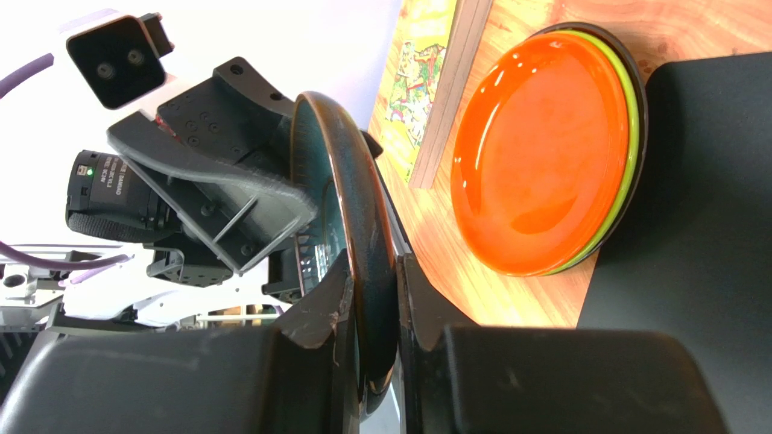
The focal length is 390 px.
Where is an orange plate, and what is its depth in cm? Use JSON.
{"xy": [540, 154], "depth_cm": 25.3}
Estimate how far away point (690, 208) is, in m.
0.18
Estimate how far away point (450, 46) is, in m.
0.35
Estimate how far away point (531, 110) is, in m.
0.26
